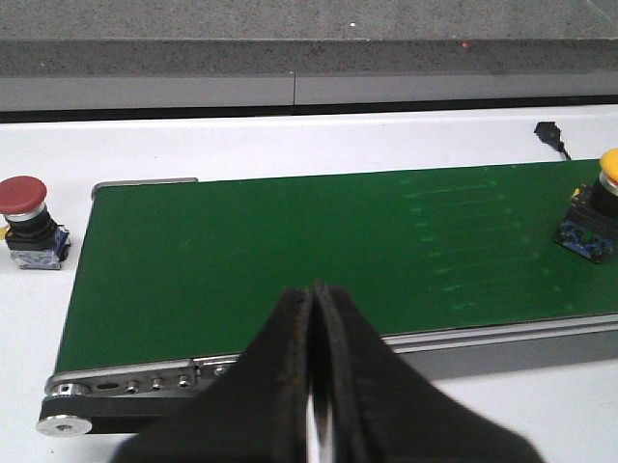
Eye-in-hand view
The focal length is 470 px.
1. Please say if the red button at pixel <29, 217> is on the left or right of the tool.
Left
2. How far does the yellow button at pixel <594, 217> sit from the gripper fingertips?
11.6 inches
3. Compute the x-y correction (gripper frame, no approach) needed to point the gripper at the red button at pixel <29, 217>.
Left by 8.0 inches and down by 2.2 inches
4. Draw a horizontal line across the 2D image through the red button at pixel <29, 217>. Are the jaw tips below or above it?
Below
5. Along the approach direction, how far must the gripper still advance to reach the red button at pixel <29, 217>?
9.2 inches
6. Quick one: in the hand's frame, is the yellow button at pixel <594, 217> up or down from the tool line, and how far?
Down by 1.9 inches
